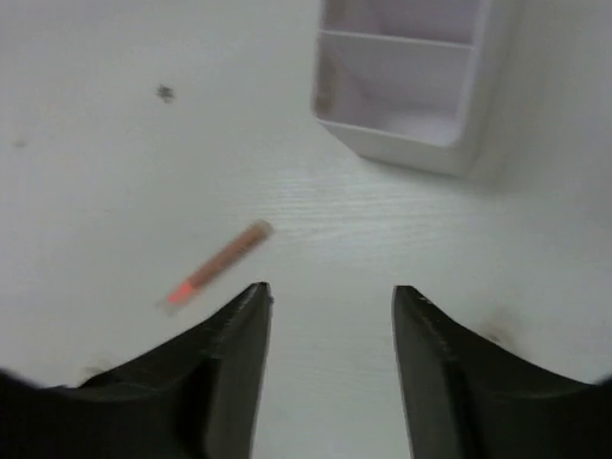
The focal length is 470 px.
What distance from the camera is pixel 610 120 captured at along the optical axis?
0.930ft

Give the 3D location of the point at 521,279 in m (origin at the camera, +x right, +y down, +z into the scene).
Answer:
(0.137, 0.031, 0.291)

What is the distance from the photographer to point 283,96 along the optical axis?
0.398 meters

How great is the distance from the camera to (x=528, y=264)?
0.290 m

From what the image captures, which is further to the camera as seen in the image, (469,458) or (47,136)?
(47,136)

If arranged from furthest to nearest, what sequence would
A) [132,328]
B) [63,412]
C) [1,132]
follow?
[1,132] > [132,328] > [63,412]

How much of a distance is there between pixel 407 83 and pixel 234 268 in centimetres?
19.7

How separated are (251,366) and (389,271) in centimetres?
21.9

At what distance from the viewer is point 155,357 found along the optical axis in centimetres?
8.9

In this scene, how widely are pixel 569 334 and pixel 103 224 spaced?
40.9 centimetres

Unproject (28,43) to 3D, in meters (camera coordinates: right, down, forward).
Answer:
(-0.336, -0.225, 0.582)

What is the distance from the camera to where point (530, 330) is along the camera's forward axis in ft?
0.929

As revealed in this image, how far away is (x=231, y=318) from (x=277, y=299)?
256 mm

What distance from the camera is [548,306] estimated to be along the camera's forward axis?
28.1cm

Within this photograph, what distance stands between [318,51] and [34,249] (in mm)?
391

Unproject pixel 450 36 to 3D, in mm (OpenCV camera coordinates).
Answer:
(102, -137, 328)

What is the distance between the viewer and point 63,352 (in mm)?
457

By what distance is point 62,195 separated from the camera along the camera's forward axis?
501 millimetres

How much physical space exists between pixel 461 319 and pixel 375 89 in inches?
6.49

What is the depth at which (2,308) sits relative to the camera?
509 mm

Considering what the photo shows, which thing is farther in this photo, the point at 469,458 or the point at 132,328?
the point at 132,328

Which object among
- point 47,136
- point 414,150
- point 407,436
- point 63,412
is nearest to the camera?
point 63,412
